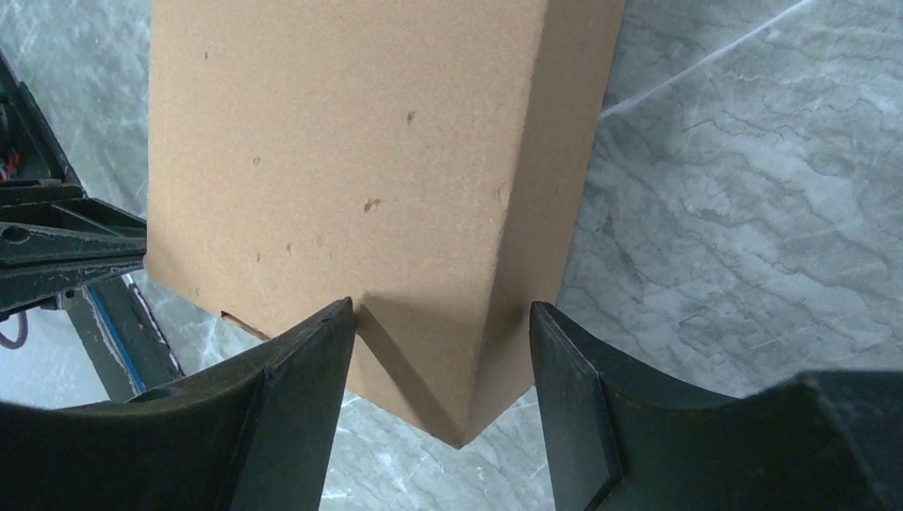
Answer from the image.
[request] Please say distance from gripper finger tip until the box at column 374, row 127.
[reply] 0.061 m
